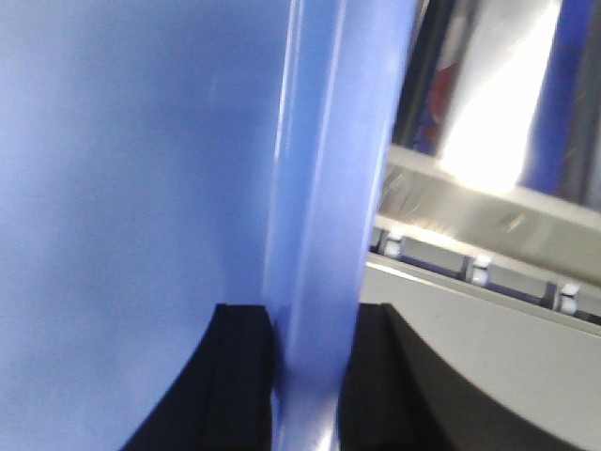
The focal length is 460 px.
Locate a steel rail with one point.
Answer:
[469,202]

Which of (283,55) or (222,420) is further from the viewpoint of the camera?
(283,55)

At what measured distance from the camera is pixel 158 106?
0.516 feet

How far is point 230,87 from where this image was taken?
0.161 m

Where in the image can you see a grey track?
(521,282)

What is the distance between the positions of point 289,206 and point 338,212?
0.165 feet

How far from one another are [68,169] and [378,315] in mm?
113

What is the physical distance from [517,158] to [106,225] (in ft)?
0.581

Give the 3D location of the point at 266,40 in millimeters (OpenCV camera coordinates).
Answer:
(-12, -59, 162)

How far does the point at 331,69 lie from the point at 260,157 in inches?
2.92

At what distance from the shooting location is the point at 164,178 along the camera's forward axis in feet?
0.515

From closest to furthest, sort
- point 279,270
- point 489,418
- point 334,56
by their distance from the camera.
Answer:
point 489,418, point 334,56, point 279,270

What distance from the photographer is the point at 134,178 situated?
0.156 m

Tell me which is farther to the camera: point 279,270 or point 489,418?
point 279,270

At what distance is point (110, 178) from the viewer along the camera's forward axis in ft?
0.511

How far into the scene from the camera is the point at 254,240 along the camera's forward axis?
0.158 meters

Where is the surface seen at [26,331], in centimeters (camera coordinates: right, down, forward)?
(-9.1, 4.0, 15.6)

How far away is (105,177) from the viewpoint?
0.511 ft

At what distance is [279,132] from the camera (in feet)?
0.519
